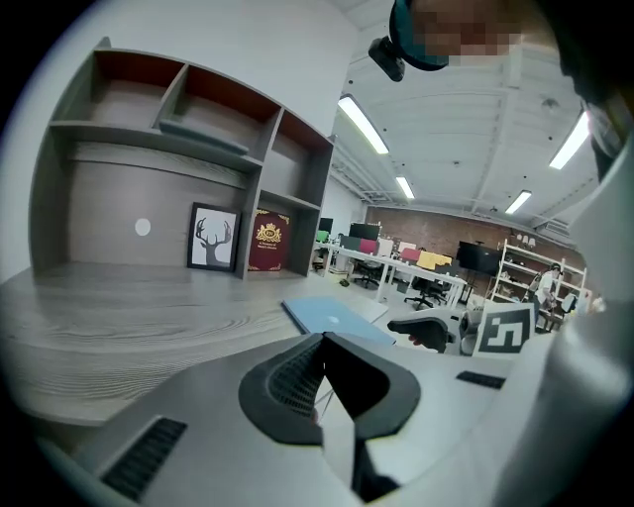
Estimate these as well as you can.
[request] depth of the surface at (248, 231)
Roughly is fine.
[reply] 15 inches.
[request] At what distance from the camera does the surface at (375, 282) appear? Roughly is fine.
[reply] 137 inches.
[request] Estimate depth: the surface at (274, 286). Roughly is fine.
[reply] 17 inches.
[request] Ranking the surface at (189, 266) and the surface at (349, 129) by distance from the camera, which comes out farther?
[reply] The surface at (349, 129).
